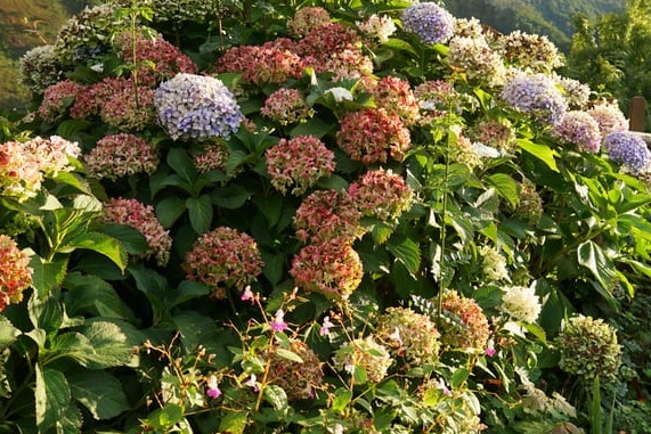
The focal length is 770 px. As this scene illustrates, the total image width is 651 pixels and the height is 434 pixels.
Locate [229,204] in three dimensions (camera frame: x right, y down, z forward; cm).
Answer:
(-30, -4, 247)

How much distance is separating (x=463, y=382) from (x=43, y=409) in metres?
1.13

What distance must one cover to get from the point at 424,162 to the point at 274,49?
73 cm

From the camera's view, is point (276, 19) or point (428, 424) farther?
point (276, 19)

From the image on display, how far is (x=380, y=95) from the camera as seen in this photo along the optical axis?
2.51 metres

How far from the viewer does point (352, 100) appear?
2.50 meters

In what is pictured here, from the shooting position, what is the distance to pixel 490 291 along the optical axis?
2.61m

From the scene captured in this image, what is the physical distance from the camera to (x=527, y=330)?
2.72 metres

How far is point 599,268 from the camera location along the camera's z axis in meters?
3.04

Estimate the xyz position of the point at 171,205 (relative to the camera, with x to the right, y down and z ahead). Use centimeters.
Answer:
(-48, -4, 246)

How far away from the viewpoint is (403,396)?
2157mm

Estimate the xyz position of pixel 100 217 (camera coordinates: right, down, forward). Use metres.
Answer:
(-0.64, 0.00, 2.26)

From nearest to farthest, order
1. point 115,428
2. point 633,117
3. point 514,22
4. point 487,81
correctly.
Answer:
point 115,428 < point 487,81 < point 633,117 < point 514,22

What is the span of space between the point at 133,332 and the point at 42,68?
75.6 inches

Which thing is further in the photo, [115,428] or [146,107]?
[146,107]

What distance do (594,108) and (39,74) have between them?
2.56 m

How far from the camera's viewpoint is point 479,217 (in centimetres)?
256

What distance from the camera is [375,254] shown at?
2.39 m

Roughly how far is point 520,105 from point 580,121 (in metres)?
0.30

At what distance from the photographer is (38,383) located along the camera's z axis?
181cm

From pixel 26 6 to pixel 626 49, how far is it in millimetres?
66281

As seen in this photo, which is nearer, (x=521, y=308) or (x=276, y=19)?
(x=521, y=308)

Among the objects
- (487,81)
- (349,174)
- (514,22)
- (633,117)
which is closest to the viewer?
(349,174)
